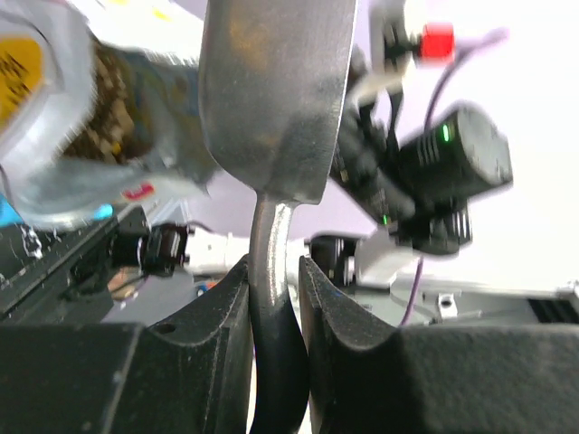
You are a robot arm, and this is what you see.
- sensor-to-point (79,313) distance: 21.0 inches.
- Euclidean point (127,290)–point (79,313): 4.4 inches.
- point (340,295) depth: 3.9 inches.
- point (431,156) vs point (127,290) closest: Point (431,156).
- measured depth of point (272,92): 3.4 inches.
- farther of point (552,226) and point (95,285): Point (552,226).
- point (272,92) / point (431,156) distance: 8.0 inches.
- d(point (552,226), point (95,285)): 35.0 inches.
